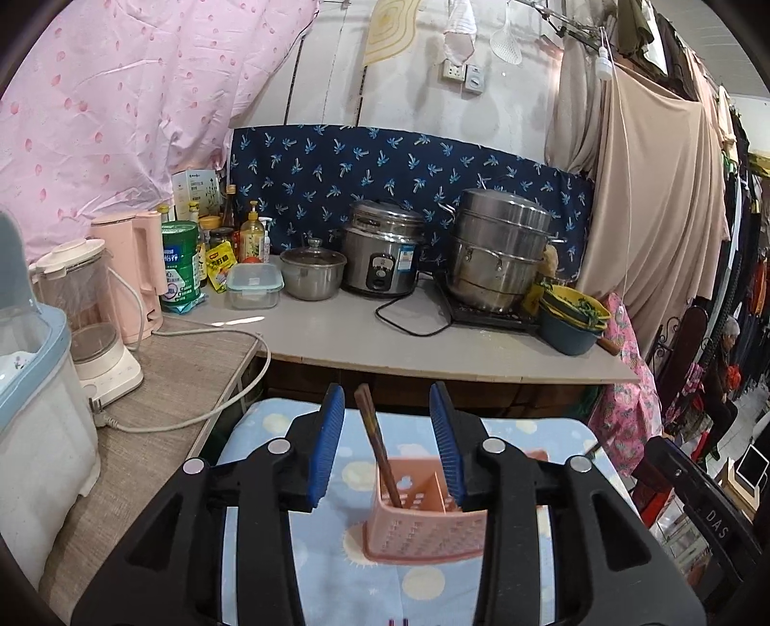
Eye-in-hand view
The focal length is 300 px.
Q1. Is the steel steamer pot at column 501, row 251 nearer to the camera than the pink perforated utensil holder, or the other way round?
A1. pink perforated utensil holder

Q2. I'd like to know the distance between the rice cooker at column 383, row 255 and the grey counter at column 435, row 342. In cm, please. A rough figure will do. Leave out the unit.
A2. 28

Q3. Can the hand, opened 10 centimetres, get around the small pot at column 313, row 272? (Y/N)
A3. N

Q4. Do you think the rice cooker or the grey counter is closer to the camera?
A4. grey counter

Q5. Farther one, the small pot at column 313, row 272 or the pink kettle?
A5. small pot

